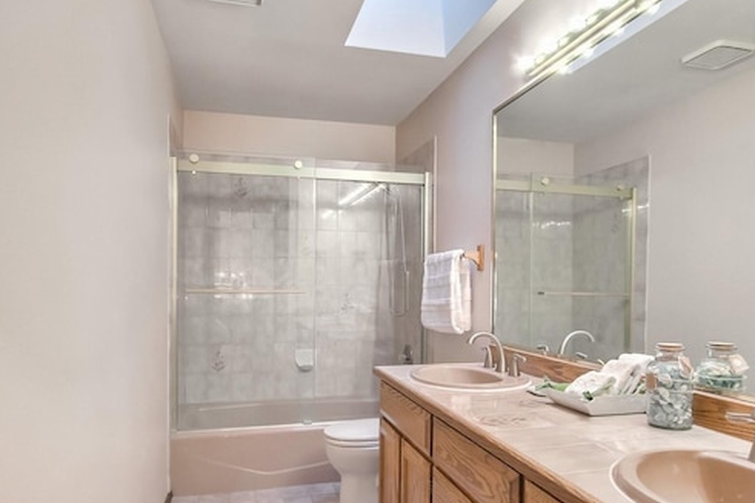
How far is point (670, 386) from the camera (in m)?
1.178
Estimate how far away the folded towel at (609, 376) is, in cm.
135.8
